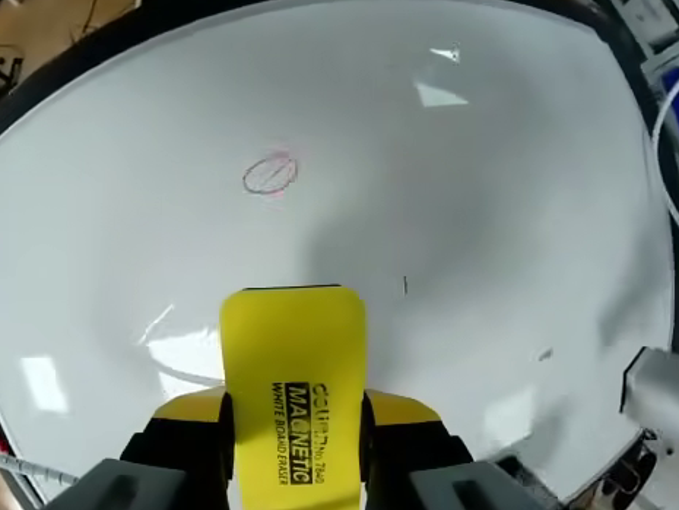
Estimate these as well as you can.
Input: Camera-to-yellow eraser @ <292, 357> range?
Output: 9.2 cm
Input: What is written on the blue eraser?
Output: The eraser is yellow, not blue, and its printed text includes "MAGNETIC" and "WHITE BOARD ERASER".
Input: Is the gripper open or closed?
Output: Closed around an object
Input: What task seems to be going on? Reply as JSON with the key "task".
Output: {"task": "wiping marks off a whiteboard"}
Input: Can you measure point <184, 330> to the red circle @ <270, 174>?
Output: 11.3 cm
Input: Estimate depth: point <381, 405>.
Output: 9.0 cm
